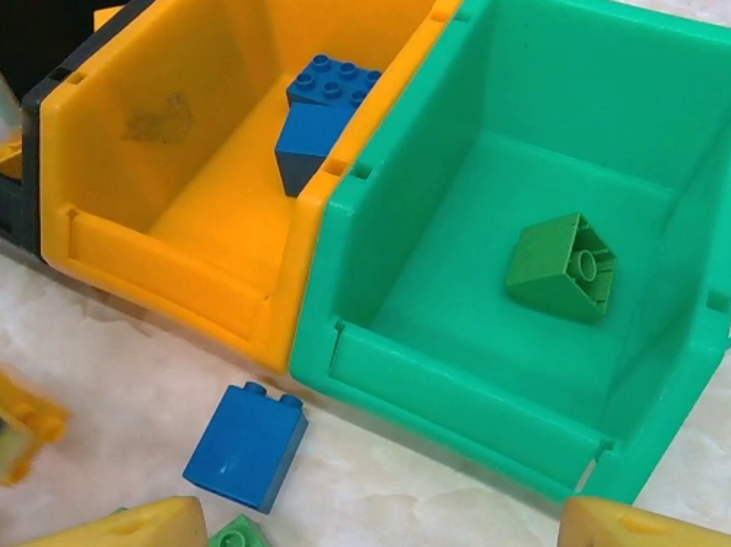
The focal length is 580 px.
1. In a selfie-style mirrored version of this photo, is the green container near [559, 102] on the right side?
no
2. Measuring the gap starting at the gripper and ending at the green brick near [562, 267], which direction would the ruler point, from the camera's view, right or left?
right
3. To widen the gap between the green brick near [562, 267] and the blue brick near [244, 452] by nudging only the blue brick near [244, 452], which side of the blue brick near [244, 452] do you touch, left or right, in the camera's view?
right
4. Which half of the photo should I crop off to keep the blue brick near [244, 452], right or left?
right
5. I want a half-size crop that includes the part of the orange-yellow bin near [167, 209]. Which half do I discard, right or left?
right
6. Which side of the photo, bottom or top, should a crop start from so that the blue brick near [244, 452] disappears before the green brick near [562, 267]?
bottom
